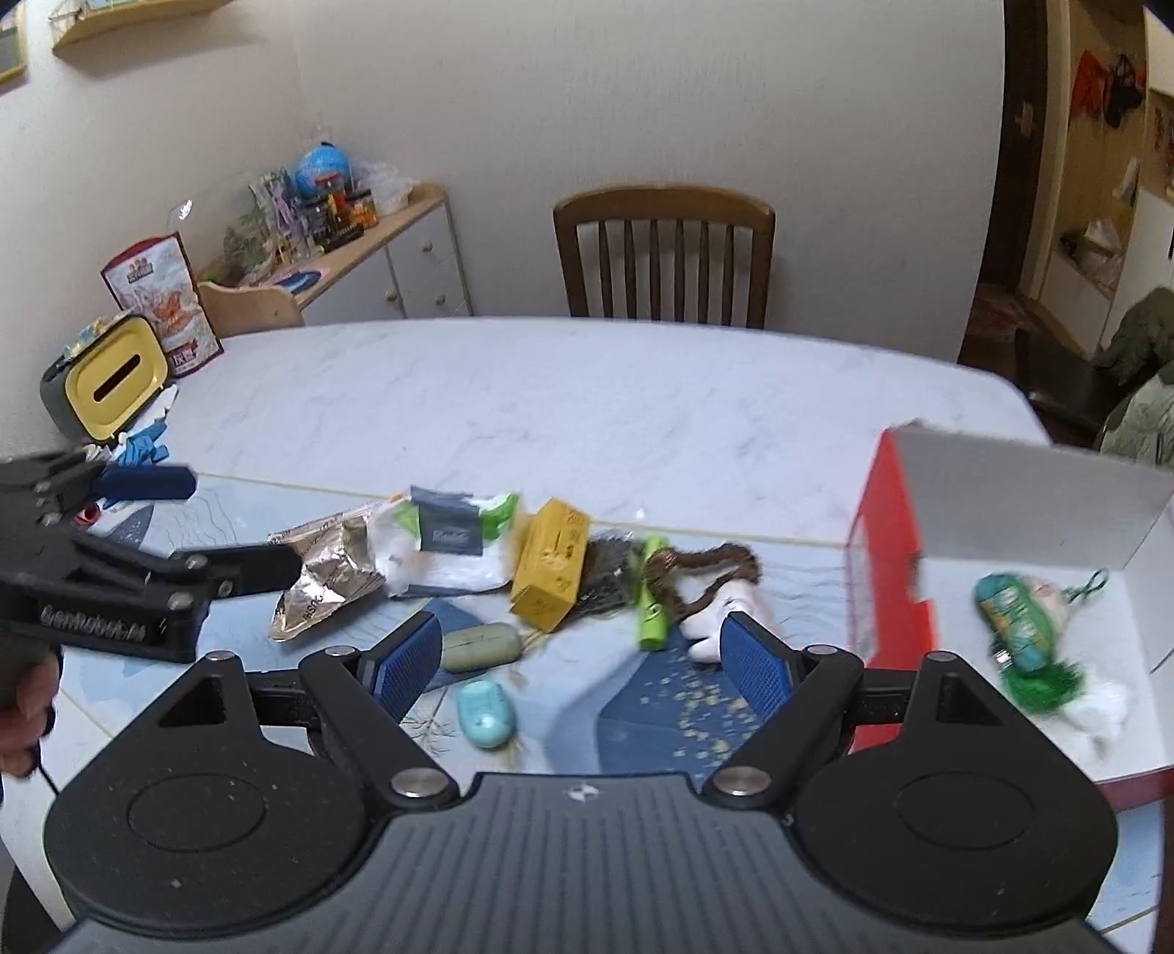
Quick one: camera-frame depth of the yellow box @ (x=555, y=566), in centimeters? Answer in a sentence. In camera coordinates, the yellow box @ (x=555, y=566) has a depth of 33.2 cm.
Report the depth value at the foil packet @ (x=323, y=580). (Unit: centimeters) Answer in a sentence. From where the picture was taken, the foil packet @ (x=323, y=580) is about 34.9 cm away.
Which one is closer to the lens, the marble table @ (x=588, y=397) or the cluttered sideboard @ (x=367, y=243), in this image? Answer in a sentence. Comparing how far the marble table @ (x=588, y=397) and the cluttered sideboard @ (x=367, y=243) are from the camera, the nearer is the marble table.
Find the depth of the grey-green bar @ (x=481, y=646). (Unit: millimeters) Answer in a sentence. The grey-green bar @ (x=481, y=646) sits 318 mm from the camera.
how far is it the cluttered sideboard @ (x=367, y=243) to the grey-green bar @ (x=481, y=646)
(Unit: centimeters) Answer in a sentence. The segment joining the cluttered sideboard @ (x=367, y=243) and the grey-green bar @ (x=481, y=646) has a length of 91.1 cm.
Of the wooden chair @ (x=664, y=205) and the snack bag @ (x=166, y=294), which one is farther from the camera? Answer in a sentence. Comparing how far the snack bag @ (x=166, y=294) and the wooden chair @ (x=664, y=205) are from the camera, the farther is the wooden chair.
